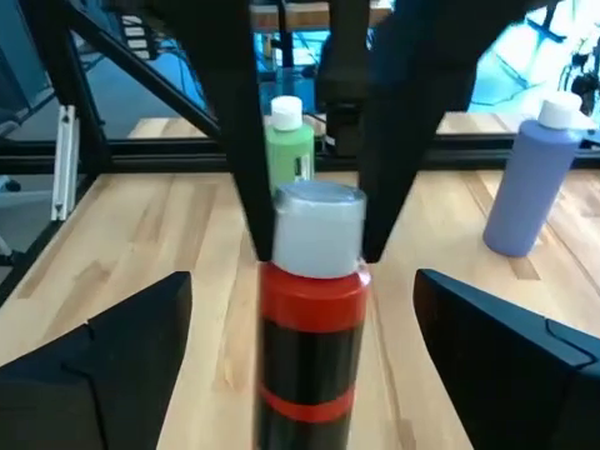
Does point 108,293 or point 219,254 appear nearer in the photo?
point 108,293

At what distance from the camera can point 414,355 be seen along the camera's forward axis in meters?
0.349

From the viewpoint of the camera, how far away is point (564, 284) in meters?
0.409

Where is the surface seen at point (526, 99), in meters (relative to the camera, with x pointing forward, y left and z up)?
(2.637, -1.430, 0.794)

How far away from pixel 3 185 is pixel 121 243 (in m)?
1.851

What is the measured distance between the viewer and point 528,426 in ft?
0.230

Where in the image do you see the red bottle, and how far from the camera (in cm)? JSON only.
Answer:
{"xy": [311, 331], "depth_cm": 11.0}

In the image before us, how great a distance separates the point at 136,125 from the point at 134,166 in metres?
0.169

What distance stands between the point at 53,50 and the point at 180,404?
441 mm

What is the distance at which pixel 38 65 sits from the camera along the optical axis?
3.024m

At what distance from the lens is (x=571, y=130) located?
364 mm

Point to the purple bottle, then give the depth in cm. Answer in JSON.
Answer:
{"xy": [534, 175], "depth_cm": 38.4}

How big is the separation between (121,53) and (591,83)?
7.768 ft

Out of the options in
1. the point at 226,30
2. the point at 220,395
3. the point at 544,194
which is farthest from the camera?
the point at 544,194

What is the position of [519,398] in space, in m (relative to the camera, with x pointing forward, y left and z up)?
(0.072, -0.037, -0.030)

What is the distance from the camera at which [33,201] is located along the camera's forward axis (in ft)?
6.245

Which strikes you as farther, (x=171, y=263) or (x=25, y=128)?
(x=25, y=128)

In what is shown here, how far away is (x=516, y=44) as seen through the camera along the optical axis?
3.475m

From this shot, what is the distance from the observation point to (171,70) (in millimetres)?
1682
